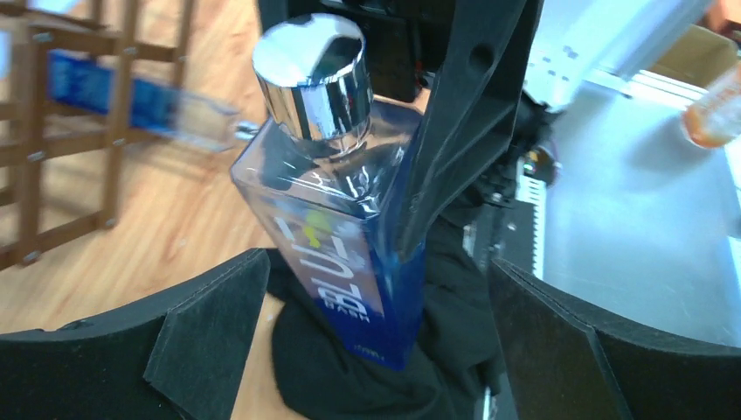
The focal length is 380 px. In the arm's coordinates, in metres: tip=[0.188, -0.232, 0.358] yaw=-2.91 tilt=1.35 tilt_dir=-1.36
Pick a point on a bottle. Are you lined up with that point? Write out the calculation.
Bottle: at (320, 170)
Going straight down, the gripper lands at: (371, 272)
Gap right in the image ~ -0.024 m
Gap up in the image ~ 0.021 m
Image right, in the arm's axes = (cos(yaw), sin(yaw)) = (cos(-2.91), sin(-2.91)) = (-0.973, -0.230)
Image up, in the arm's axes = (-sin(yaw), cos(yaw)) = (0.230, -0.973)
Move = gap right * image right + gap up * image up = -0.024 * (-0.973, -0.230) + 0.021 * (0.230, -0.973) = (0.028, -0.015) m
Target = tip + move = (0.188, -0.232) + (0.028, -0.015) = (0.216, -0.247) m
Distance to move = sqrt(0.028**2 + (-0.015)**2) = 0.032 m
Lined up (within 0.02 m)? 0.032 >= 0.02, so no
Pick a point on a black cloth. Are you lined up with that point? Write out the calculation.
Black cloth: at (335, 387)
Going straight down, the gripper lands at: (371, 272)
Gap right in the image ~ -0.006 m
Gap up in the image ~ -0.033 m
Image right, in the arm's axes = (cos(yaw), sin(yaw)) = (cos(-2.91), sin(-2.91)) = (-0.973, -0.230)
Image up, in the arm's axes = (-sin(yaw), cos(yaw)) = (0.230, -0.973)
Move = gap right * image right + gap up * image up = -0.006 * (-0.973, -0.230) + (-0.033) * (0.230, -0.973) = (-0.002, 0.033) m
Target = tip + move = (0.188, -0.232) + (-0.002, 0.033) = (0.186, -0.199) m
Distance to move = sqrt((-0.002)**2 + 0.033**2) = 0.033 m
Lined up (within 0.02 m)? 0.033 >= 0.02, so no
